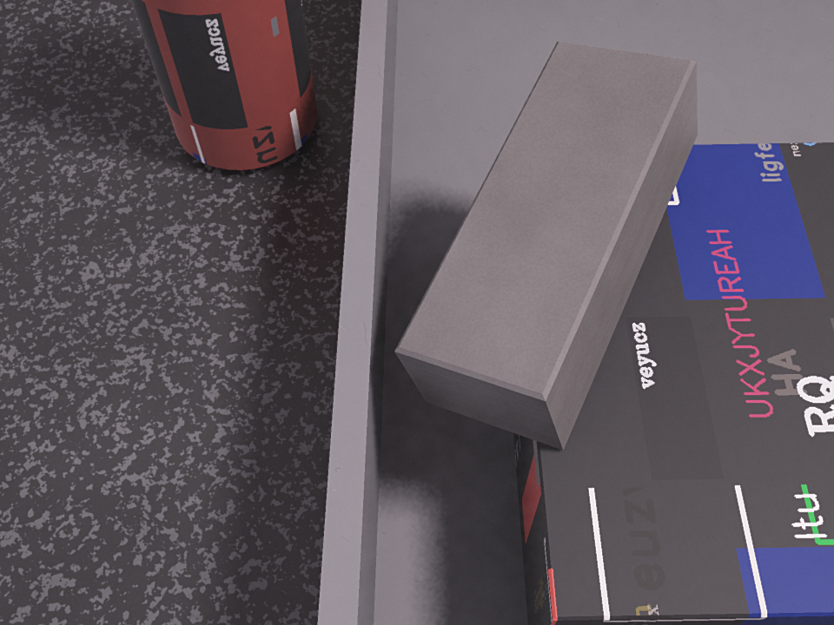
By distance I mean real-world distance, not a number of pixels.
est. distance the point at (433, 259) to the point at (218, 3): 128 mm
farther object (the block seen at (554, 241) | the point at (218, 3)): the point at (218, 3)
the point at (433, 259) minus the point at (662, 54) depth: -63 mm
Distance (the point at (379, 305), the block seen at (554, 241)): 77 mm
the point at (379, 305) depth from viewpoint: 310 mm
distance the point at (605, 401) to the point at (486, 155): 164 mm
